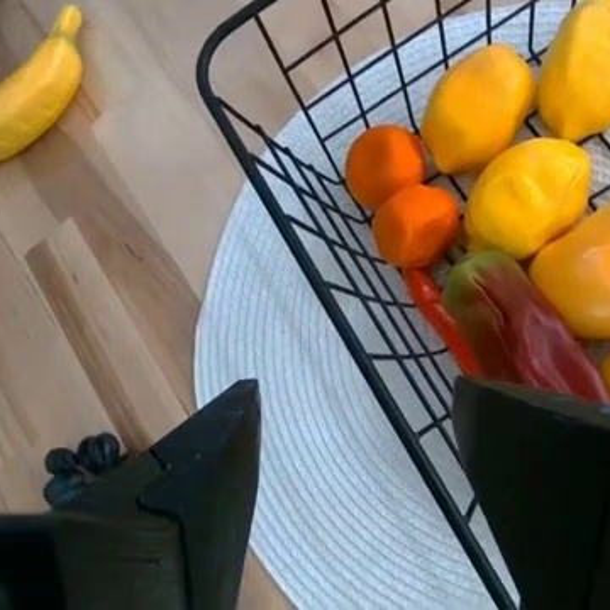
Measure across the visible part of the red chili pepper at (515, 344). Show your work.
Physical span ≈ 3.8 cm
Edge pixels: (485, 367), (556, 315)
Span in pixels = sqrt((556 - 485)^2 + (367 - 315)^2) = 88 px
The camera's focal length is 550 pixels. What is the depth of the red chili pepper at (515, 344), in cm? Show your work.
Depth = focal length * physical span / span in pixels = 550 * 3.8 / 88 = 23.8 cm
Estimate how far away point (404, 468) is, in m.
0.279
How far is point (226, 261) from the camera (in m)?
0.330
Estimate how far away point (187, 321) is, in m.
0.329
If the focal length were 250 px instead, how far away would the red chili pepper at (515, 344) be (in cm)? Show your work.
Depth = focal length * physical span / span in pixels = 250 * 3.8 / 88 = 10.8 cm
